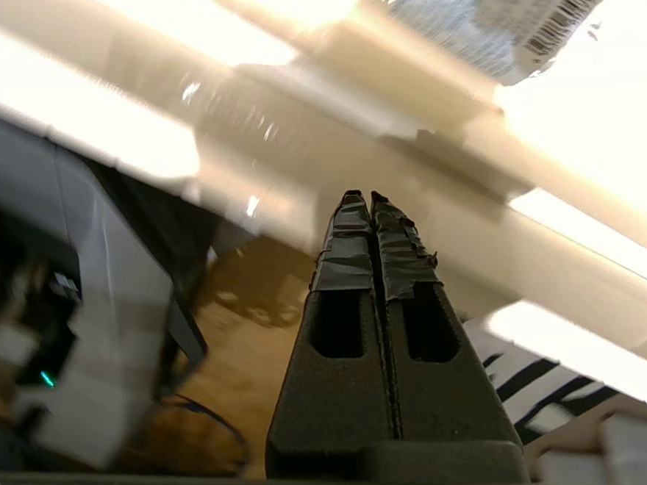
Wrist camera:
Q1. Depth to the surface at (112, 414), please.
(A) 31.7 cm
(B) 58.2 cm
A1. B

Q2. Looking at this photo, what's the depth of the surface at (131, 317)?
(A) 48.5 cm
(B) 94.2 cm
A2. A

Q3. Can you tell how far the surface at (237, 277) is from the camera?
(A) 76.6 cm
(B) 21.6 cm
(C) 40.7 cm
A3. A

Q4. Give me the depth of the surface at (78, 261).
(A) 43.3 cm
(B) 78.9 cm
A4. A

